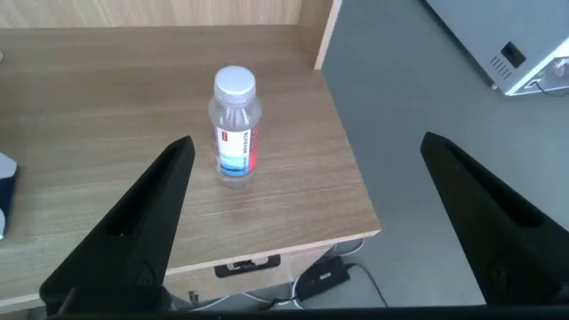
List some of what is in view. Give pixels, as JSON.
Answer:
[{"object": "water bottle", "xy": [236, 126]}]

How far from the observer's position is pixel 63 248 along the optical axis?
0.33m
